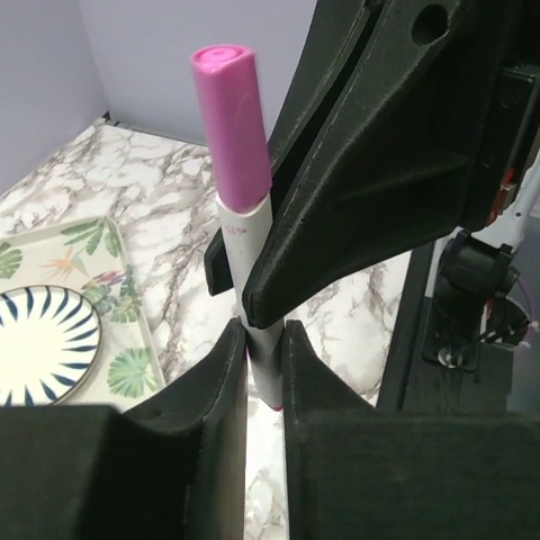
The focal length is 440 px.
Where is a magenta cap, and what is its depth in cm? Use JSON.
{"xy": [223, 68], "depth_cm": 7.7}
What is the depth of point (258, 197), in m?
0.101
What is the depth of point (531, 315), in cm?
62.3
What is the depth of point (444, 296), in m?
0.595
